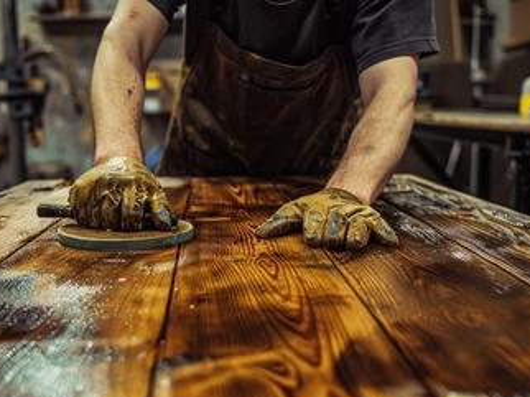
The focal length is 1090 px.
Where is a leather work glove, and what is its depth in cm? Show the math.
Position in the image: (330, 221)
Opposite edges: (259, 226), (392, 229)
Size in pixels = sqrt((392 - 259)**2 + (229 - 226)**2) = 133 px
Physical size ~ 16.9 cm
Distance from the camera = focal length * physical size / size in pixels = 1090 * 16.9 / 133 = 138.5 cm
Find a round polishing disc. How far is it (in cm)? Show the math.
Position in the image: (124, 238)
Opposite edges: (60, 239), (193, 236)
Size in pixels = sqrt((193 - 60)**2 + (239 - 236)**2) = 133 px
Physical size ~ 16.6 cm
Distance from the camera = focal length * physical size / size in pixels = 1090 * 16.6 / 133 = 136.0 cm
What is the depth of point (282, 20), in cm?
197.9
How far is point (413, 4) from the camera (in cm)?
180.0
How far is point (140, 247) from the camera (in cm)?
135.7
